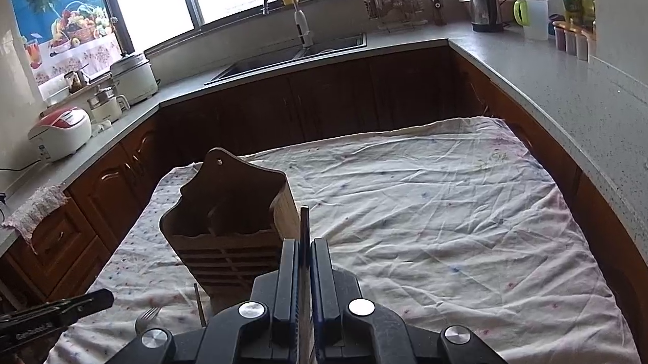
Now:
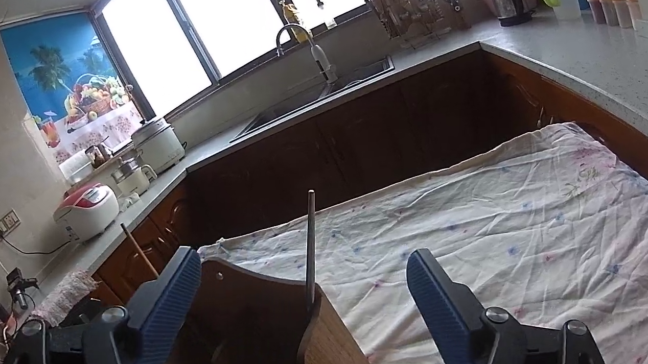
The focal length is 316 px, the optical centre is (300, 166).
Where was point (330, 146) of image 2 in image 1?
[295, 103]
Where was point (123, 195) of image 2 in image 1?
[95, 121]
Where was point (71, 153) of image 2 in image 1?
[50, 76]
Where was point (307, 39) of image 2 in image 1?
[293, 3]
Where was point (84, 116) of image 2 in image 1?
[67, 41]
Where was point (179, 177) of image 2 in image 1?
[151, 111]
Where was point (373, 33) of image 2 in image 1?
[355, 10]
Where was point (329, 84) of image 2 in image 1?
[305, 48]
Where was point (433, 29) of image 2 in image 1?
[411, 19]
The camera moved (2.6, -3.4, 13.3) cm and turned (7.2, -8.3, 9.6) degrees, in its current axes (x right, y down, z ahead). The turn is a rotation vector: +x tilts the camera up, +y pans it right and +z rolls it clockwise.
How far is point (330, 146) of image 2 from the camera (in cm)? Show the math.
In image 1: (295, 103)
Lens distortion: small
Corrected for the turn = (295, 103) rotated by (-7.2, 8.3, -9.6) degrees = (333, 141)
Disparity in y = 141 − 146 = -5 px, too small to triangulate
Depth ≈ 128.4 cm
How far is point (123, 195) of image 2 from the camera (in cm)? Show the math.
In image 1: (95, 121)
Lens distortion: too large to triangulate
Depth ≈ 144.2 cm
